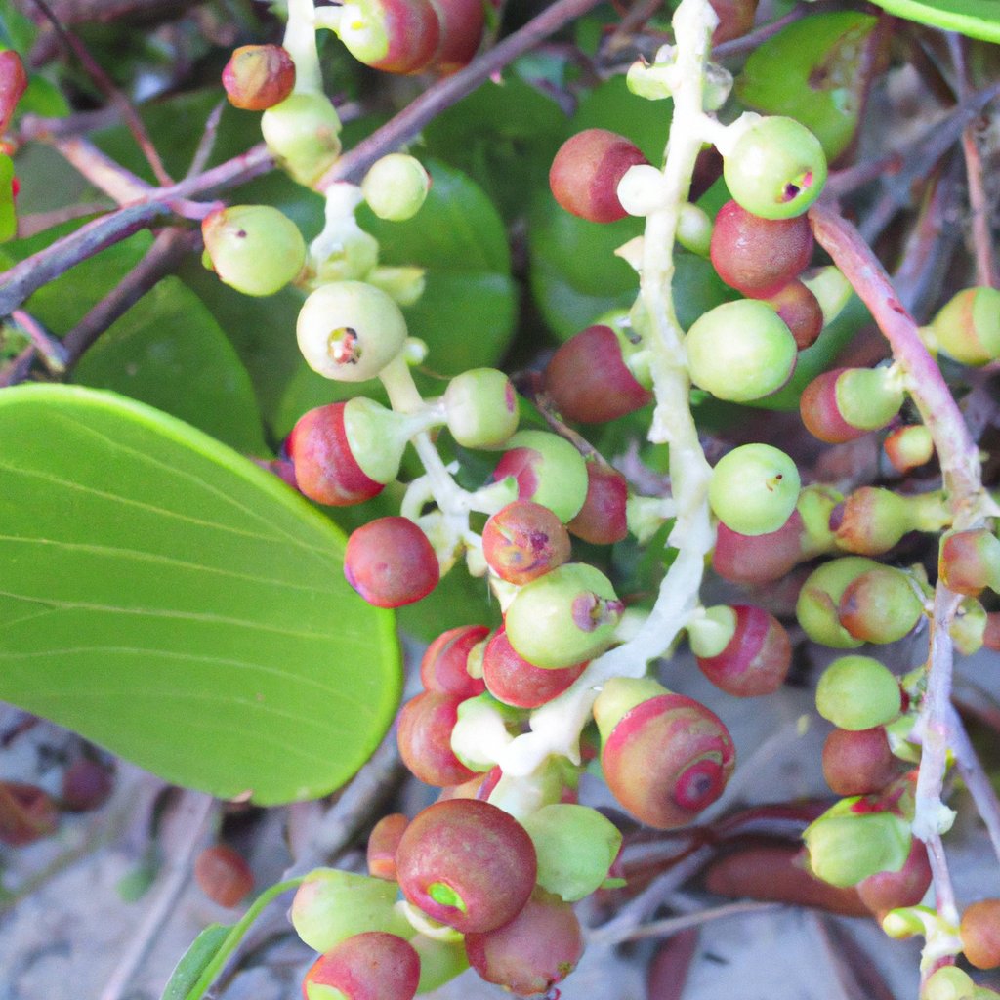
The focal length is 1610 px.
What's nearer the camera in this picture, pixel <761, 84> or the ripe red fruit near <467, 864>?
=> The ripe red fruit near <467, 864> is nearer the lens.
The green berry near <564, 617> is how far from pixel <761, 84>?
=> Roughly 7.9 centimetres in a straight line.
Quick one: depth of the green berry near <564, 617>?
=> Roughly 15.6 centimetres from the viewpoint.
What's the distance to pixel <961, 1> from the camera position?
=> It's about 16.6 centimetres away.
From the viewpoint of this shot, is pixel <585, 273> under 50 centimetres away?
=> yes
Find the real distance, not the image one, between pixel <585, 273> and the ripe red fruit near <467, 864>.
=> They're about 9.1 centimetres apart.
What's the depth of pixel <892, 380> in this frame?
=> Depth: 17.0 centimetres.
